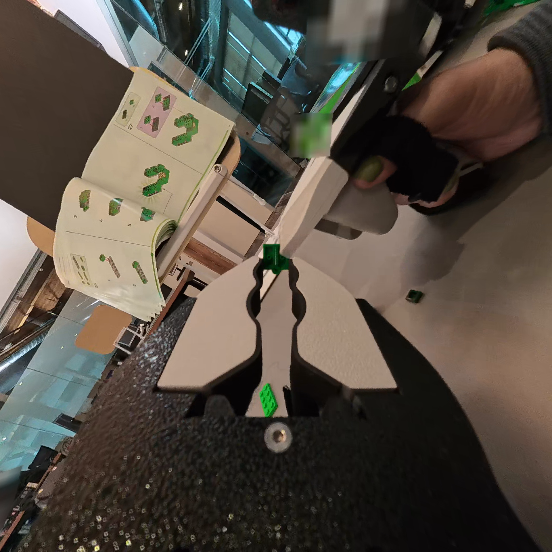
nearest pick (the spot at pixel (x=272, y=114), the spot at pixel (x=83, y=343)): the spot at pixel (x=83, y=343)
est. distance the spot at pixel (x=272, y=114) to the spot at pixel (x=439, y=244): 3.96 metres
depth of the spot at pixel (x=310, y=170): 0.13 metres
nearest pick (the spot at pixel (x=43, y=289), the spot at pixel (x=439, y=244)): the spot at pixel (x=439, y=244)
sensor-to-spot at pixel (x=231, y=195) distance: 3.70 metres
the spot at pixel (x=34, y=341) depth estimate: 3.48 metres
